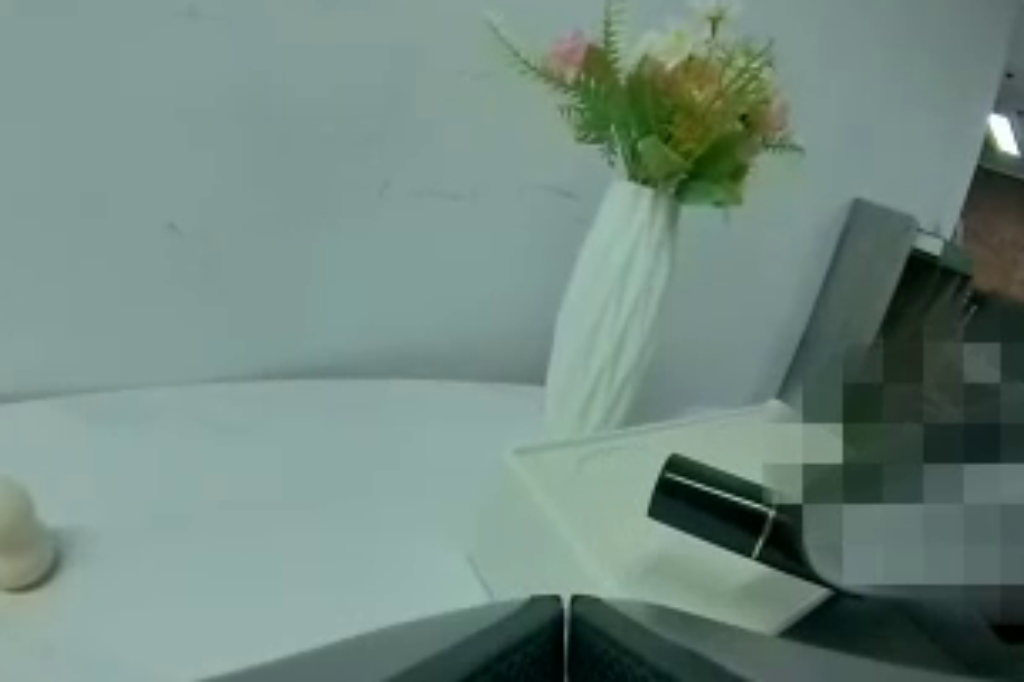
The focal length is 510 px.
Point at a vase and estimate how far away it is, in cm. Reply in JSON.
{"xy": [622, 277], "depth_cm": 31.9}
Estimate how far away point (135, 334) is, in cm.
30.5
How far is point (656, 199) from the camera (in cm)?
30.5
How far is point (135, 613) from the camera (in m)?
0.181
